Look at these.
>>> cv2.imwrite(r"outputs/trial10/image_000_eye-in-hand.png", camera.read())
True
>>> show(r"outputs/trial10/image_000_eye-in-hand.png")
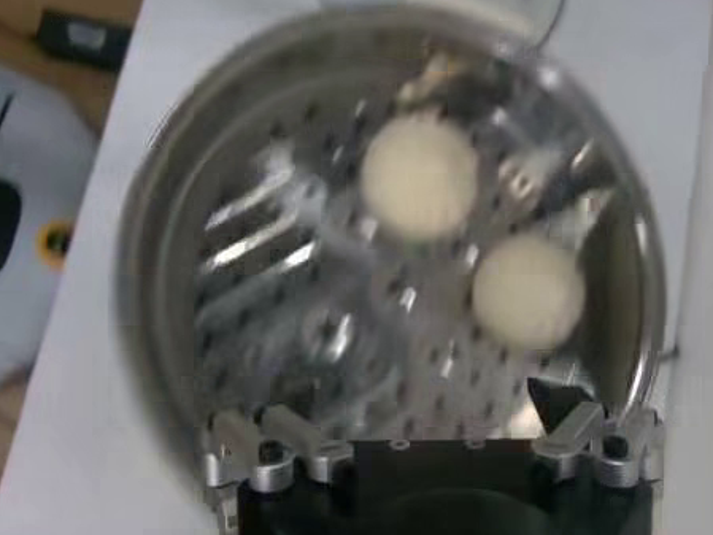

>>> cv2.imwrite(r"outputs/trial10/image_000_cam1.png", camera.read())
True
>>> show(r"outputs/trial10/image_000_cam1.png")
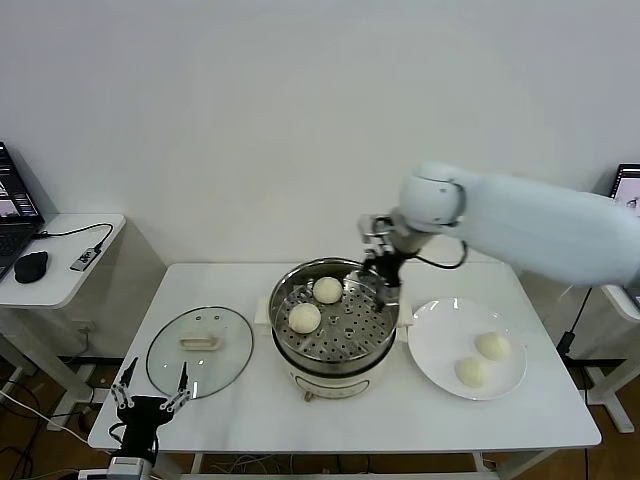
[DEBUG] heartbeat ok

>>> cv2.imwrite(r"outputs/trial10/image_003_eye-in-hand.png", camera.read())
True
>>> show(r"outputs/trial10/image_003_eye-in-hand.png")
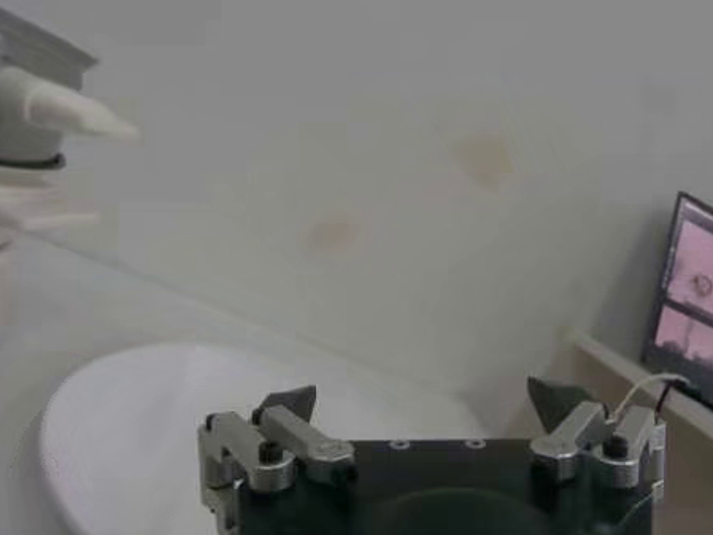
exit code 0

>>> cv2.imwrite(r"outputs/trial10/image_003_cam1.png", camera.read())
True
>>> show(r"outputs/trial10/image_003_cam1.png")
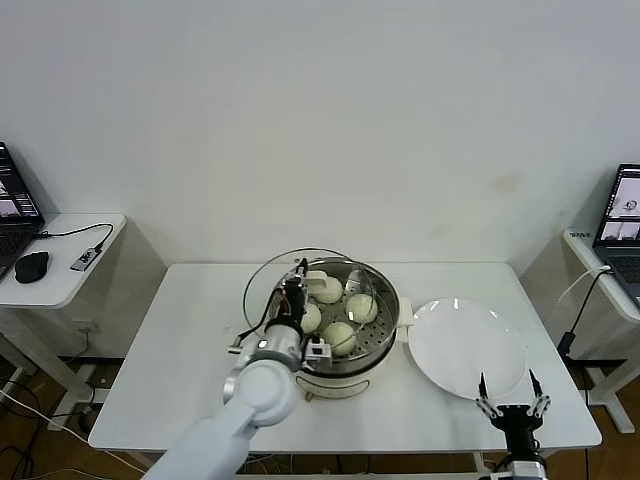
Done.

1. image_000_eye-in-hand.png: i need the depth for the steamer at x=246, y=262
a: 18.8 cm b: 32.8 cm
b
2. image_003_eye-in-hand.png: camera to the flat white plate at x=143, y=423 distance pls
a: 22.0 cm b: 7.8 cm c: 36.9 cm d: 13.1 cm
c
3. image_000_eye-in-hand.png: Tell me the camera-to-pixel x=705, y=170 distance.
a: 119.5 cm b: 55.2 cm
b
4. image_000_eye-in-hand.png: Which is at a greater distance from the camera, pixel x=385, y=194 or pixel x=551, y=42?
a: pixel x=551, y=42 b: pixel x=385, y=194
a
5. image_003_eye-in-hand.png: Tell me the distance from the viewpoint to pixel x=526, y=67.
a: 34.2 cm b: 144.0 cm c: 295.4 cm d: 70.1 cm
d
